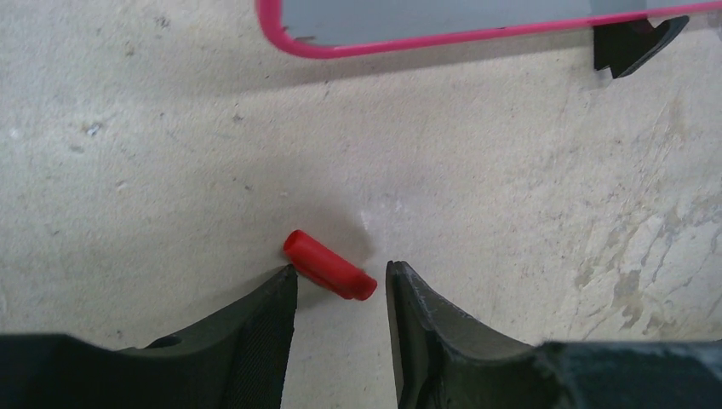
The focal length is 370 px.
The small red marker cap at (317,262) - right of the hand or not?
No.
